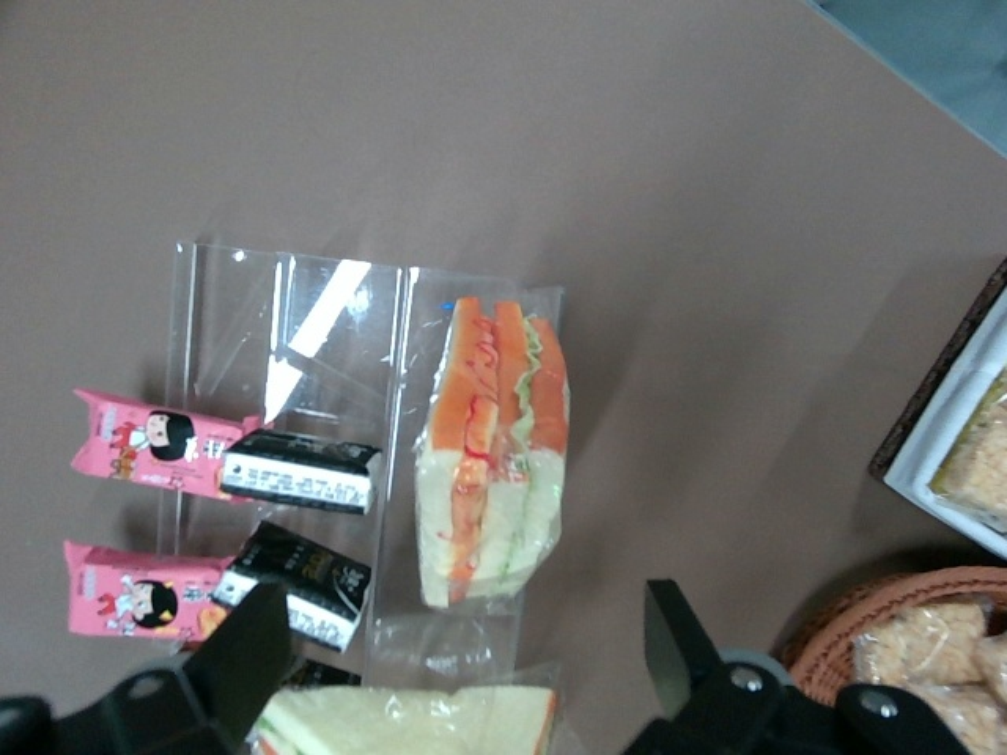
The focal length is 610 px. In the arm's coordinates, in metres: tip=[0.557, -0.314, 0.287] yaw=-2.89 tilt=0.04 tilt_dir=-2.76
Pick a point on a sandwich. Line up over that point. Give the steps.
Sandwich: at (486, 458)
Spot straight below the gripper: (476, 509)
Error right in the image ~ 0.004 m
Error up in the image ~ 0.021 m
Image right, in the arm's axes = (cos(yaw), sin(yaw)) = (cos(-2.89), sin(-2.89)) = (-0.969, -0.249)
Image up, in the arm's axes = (-sin(yaw), cos(yaw)) = (0.249, -0.969)
Move = error right * image right + error up * image up = 0.004 * (-0.969, -0.249) + 0.021 * (0.249, -0.969) = (0.001, -0.021) m
Target = tip + move = (0.557, -0.314) + (0.001, -0.021) = (0.558, -0.335) m
Length of the move = sqrt(0.001**2 + (-0.021)**2) = 0.021 m
Lined up already (within 0.02 m)? 0.021 >= 0.02, so no
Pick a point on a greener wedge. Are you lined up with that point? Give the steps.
Greener wedge: at (409, 724)
Spot straight below the gripper: (476, 509)
Error right in the image ~ -0.036 m
Error up in the image ~ -0.124 m
Image right, in the arm's axes = (cos(yaw), sin(yaw)) = (cos(-2.89), sin(-2.89)) = (-0.969, -0.249)
Image up, in the arm's axes = (-sin(yaw), cos(yaw)) = (0.249, -0.969)
Move = error right * image right + error up * image up = -0.036 * (-0.969, -0.249) + (-0.124) * (0.249, -0.969) = (0.004, 0.129) m
Target = tip + move = (0.557, -0.314) + (0.004, 0.129) = (0.561, -0.185) m
Length of the move = sqrt(0.004**2 + 0.129**2) = 0.129 m
Lined up (within 0.02 m)? 0.129 >= 0.02, so no
